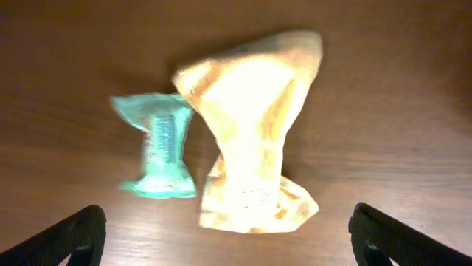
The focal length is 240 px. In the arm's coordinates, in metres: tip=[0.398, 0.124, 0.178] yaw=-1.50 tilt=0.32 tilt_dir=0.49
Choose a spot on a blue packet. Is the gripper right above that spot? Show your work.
Blue packet: pixel (158, 113)
Going straight down, the gripper lands at: (256, 141)
Offset right in the picture ≈ -0.099 m
Offset up in the picture ≈ 0.028 m
Picture right, in the arm's axes = (cos(yaw), sin(yaw)) = (cos(-1.50), sin(-1.50)) = (0.071, -0.997)
Picture up, in the arm's axes = (-sin(yaw), cos(yaw)) = (0.997, 0.071)
Move = offset right * picture right + offset up * picture up = -0.099 * (0.071, -0.997) + 0.028 * (0.997, 0.071) = (0.021, 0.101) m
Target = tip + move = (0.398, 0.124) + (0.021, 0.101) = (0.419, 0.225) m
Distance to move = sqrt(0.021^2 + 0.101^2) = 0.103 m
Lined up (within 0.02 m)? 0.103 >= 0.02, so no
